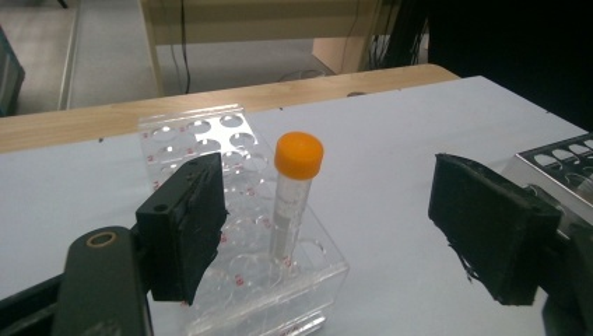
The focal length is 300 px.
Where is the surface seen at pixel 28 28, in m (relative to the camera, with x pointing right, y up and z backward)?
(-1.882, 0.978, -2.129)

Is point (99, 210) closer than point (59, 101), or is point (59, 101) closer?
point (99, 210)

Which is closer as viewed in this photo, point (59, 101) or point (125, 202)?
point (125, 202)

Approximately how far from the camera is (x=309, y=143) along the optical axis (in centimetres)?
13.2

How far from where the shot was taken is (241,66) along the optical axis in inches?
79.23

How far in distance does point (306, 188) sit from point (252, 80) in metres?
1.83

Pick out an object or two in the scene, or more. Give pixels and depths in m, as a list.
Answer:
- tube [288,203]: 0.145 m
- rack [202,140]: 0.207 m

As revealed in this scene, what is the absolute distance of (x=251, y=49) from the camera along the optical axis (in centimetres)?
223.8

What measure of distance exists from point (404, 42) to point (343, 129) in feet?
4.10

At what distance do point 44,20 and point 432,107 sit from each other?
2.98 m

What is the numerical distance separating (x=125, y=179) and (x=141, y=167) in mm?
19

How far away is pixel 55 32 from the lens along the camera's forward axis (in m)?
2.13

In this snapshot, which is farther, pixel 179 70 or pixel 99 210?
pixel 179 70

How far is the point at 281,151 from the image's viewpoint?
128 millimetres

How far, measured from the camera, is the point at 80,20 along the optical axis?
7.771 feet

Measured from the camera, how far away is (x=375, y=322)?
0.20 m

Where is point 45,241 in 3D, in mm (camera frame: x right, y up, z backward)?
(-176, -53, -212)

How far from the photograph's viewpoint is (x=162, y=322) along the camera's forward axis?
0.18 meters
